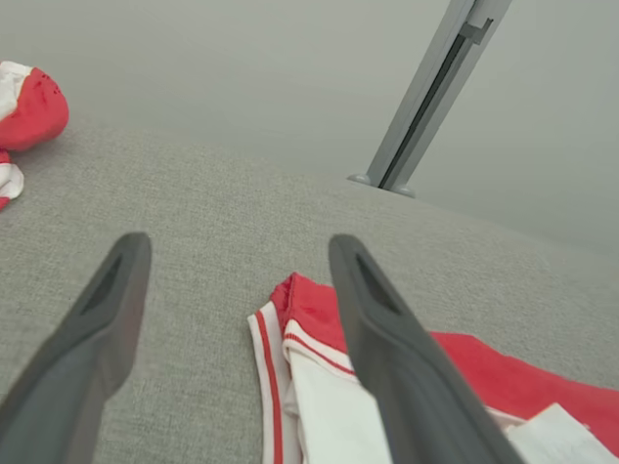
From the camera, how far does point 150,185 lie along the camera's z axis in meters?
0.317

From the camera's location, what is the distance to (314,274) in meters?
0.293

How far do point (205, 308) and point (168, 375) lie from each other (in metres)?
0.044

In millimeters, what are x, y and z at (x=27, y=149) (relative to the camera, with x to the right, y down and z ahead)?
(-189, -55, 303)

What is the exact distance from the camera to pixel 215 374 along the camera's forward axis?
21.5 centimetres

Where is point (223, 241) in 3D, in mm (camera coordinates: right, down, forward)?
(-53, 6, 291)

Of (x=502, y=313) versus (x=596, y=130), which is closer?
(x=502, y=313)

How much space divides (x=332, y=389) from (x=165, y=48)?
571 millimetres

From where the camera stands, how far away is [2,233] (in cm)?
23.4

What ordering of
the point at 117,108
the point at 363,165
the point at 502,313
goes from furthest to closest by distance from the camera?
the point at 363,165 → the point at 117,108 → the point at 502,313

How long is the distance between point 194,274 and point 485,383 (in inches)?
6.24

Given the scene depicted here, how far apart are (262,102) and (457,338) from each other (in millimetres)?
505

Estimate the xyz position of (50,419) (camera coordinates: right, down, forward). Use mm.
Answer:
(-35, 25, 61)

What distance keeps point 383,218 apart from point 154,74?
43.7 cm

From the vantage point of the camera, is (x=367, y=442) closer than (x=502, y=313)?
Yes

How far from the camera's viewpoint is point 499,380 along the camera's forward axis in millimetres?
256

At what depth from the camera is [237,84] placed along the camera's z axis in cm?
67.0

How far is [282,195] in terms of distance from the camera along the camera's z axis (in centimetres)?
36.7

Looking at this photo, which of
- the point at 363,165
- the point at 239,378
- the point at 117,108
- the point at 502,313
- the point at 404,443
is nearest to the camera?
the point at 404,443

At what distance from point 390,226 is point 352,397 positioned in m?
0.194

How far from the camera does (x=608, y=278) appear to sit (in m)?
0.429

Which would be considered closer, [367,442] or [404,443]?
[404,443]

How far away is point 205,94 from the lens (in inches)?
26.60
